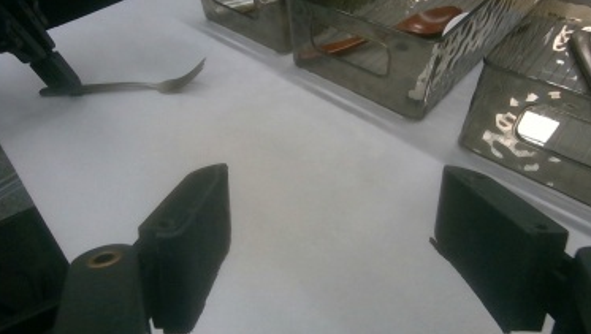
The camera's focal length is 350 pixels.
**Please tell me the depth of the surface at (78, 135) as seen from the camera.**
Around 322 mm.

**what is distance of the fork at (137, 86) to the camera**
Around 364 mm.

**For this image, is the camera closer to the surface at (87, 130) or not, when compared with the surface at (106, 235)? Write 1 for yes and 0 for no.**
0

